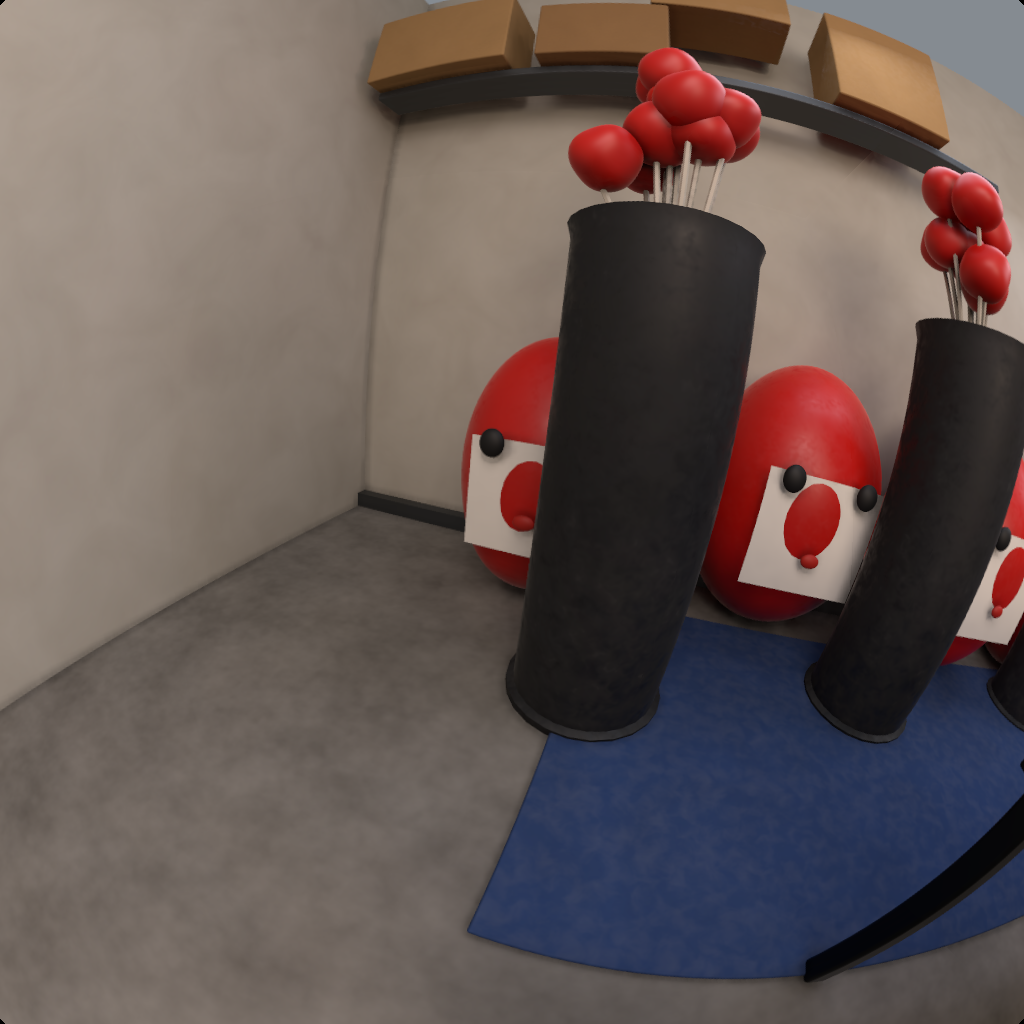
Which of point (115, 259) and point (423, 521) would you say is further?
point (423, 521)

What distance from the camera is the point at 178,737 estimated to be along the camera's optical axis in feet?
2.589

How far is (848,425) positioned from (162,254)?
2339mm

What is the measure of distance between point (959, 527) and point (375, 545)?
2247 millimetres

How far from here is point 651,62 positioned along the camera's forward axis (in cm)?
61.6

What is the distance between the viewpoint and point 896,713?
89.5 cm

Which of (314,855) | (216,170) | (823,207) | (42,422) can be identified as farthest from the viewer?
(823,207)

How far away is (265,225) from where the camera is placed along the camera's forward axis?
126.5 cm

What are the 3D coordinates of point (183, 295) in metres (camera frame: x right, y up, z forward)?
(-1.124, 0.741, 1.054)

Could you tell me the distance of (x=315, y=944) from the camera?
0.443 meters

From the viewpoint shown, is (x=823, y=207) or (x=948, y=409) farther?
(x=823, y=207)

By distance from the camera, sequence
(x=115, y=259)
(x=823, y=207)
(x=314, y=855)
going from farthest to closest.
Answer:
(x=823, y=207)
(x=115, y=259)
(x=314, y=855)

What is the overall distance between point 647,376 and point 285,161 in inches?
68.46

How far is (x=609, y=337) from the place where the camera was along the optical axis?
0.750 meters

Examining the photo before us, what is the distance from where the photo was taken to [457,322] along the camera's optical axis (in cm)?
198.3

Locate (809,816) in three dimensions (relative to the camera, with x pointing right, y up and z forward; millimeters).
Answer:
(765, -782, 733)

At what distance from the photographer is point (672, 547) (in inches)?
33.45

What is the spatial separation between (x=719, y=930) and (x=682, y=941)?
0.085 metres

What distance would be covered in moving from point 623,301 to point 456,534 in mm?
1656

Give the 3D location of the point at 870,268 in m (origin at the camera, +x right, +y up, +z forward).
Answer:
(1.622, 1.102, 1.264)

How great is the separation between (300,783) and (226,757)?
0.215 meters

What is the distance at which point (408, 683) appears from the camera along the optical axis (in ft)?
3.888
